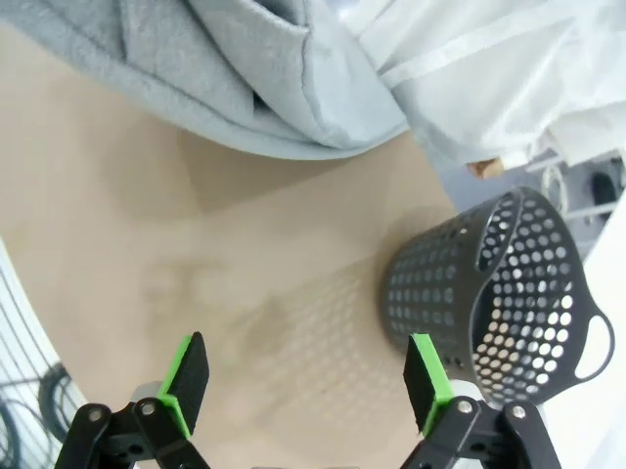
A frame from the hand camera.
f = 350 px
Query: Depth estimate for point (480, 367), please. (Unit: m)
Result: 0.46 m.
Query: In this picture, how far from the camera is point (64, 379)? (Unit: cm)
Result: 43 cm.
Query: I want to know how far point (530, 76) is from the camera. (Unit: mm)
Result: 376 mm.
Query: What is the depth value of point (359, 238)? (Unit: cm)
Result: 48 cm.
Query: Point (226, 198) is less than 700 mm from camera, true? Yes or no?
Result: Yes.
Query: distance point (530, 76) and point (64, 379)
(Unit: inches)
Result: 32 in.
